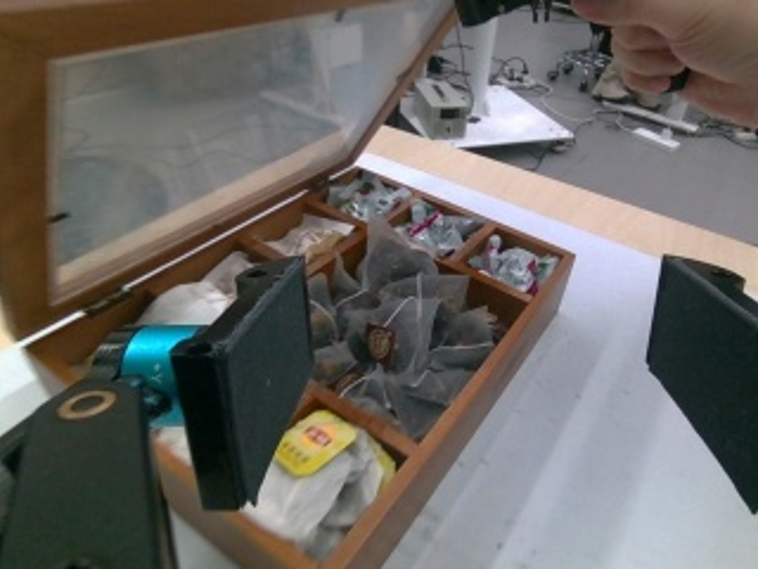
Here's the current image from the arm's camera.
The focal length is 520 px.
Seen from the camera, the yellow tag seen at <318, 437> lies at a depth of 22.4 cm.
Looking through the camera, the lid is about 19.0 cm away.
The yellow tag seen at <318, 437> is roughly 3.1 cm across.
